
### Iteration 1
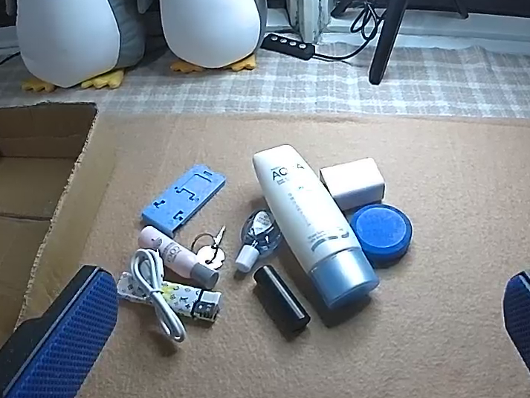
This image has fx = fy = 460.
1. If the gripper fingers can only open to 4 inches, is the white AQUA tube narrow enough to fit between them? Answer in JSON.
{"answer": true}

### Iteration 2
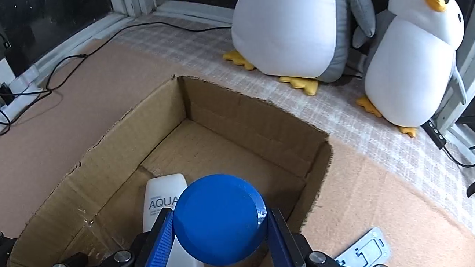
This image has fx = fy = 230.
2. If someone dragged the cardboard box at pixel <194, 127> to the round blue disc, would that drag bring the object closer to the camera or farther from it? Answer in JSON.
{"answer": "closer"}
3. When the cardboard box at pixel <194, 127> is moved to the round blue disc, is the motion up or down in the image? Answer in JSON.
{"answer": "down"}
